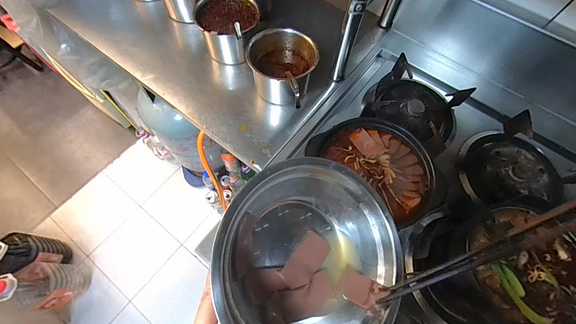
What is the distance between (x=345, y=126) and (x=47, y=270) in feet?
4.044

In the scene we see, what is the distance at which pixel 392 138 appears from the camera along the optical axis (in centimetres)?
47.6

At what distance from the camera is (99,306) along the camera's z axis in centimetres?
111.1

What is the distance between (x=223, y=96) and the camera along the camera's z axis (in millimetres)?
648

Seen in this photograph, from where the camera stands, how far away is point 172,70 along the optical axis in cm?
66.8

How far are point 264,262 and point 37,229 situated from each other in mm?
1473

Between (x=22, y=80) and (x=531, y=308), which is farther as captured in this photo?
(x=22, y=80)

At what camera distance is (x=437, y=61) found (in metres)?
0.707

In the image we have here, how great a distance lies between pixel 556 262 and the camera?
374mm

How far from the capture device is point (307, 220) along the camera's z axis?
12.57 inches

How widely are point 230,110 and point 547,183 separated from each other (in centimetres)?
69.9

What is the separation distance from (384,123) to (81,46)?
101.5 centimetres

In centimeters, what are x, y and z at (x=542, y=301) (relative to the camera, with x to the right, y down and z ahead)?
(33.6, 18.4, 35.1)

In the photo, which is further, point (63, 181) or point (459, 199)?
point (63, 181)

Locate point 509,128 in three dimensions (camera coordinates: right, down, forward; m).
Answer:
(0.498, -0.074, 0.599)

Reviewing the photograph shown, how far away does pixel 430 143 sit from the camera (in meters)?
0.557

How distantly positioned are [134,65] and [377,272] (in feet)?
2.344

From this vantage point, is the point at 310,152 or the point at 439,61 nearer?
the point at 310,152

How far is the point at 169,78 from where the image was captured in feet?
2.157

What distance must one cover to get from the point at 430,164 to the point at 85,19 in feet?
3.499

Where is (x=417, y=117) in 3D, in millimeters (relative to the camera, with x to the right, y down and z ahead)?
(292, -99, 599)

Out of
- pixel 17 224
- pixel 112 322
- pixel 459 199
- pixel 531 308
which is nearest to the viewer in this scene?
pixel 531 308

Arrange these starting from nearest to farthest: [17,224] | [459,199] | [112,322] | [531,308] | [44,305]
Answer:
1. [531,308]
2. [459,199]
3. [44,305]
4. [112,322]
5. [17,224]
